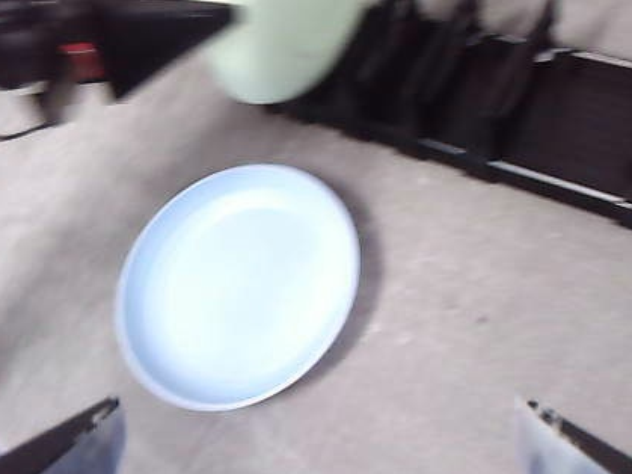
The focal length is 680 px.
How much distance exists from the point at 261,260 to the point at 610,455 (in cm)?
43.8

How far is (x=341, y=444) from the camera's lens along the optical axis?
454 millimetres

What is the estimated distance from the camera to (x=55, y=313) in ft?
1.939

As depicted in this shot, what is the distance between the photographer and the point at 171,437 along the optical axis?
19.79 inches

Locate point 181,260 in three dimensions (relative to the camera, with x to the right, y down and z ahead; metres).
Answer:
(-0.109, 0.019, 0.557)

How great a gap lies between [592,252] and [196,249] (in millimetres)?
301

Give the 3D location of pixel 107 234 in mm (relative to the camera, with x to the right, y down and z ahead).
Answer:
(-184, -2, 609)

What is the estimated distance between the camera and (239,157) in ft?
1.954

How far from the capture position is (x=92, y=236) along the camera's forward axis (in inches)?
24.19

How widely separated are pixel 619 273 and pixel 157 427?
0.346m

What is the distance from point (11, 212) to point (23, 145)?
0.075m

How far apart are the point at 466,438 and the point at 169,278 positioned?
26.7 centimetres

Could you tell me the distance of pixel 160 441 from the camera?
0.503 meters

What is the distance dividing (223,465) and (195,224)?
19.6 centimetres

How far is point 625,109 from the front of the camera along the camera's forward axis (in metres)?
0.479

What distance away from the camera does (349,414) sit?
462 millimetres

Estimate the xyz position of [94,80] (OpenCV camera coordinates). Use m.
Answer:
(-0.125, -0.088, 0.397)

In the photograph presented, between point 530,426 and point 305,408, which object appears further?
point 305,408

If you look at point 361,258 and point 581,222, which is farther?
point 361,258

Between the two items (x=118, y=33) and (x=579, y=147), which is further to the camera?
(x=579, y=147)

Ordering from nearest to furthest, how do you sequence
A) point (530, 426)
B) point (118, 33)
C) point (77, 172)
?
point (530, 426) → point (118, 33) → point (77, 172)

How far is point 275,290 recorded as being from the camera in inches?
20.45

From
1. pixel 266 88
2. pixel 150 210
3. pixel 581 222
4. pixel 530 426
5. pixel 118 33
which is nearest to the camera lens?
pixel 530 426
